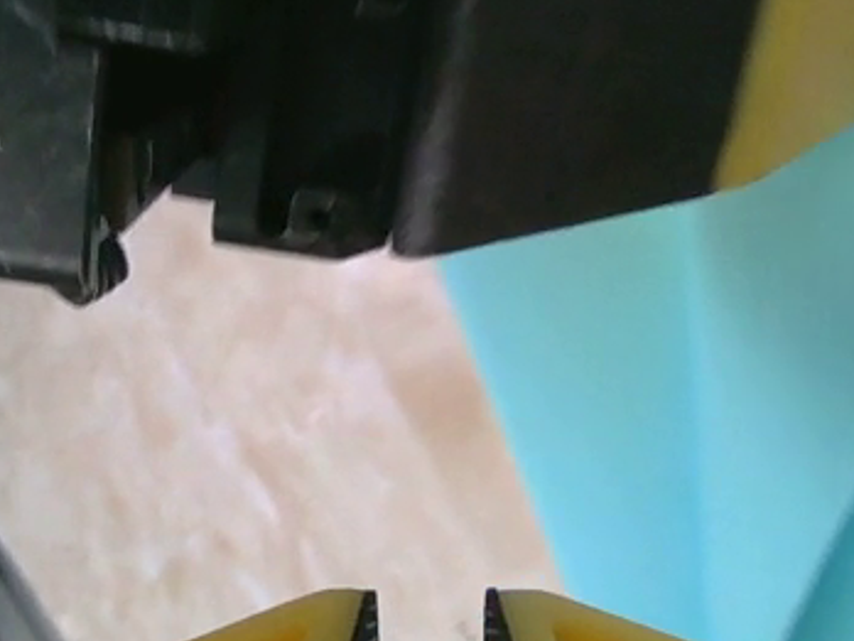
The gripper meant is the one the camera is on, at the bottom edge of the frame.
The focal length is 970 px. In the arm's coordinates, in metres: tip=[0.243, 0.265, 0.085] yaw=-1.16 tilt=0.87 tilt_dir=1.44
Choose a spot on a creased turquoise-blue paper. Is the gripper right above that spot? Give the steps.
Creased turquoise-blue paper: pixel (818, 411)
Where the gripper would land: (781, 487)
Offset right in the picture: about 0.005 m
Offset up in the picture: about 0.012 m
Picture right, in the arm's axes = (cos(yaw), sin(yaw)) = (cos(-1.16), sin(-1.16)) = (0.399, -0.917)
Picture up, in the arm's axes = (-sin(yaw), cos(yaw)) = (0.917, 0.399)
Move = offset right * picture right + offset up * picture up = 0.005 * (0.399, -0.917) + 0.012 * (0.917, 0.399) = (0.013, 0.000) m
New position = tip + move = (0.243, 0.265) + (0.013, 0.000) = (0.256, 0.265) m
Length of the move = sqrt(0.013^2 + 0.000^2) = 0.013 m
Lined up (within 0.02 m)? 0.013 < 0.02, so yes
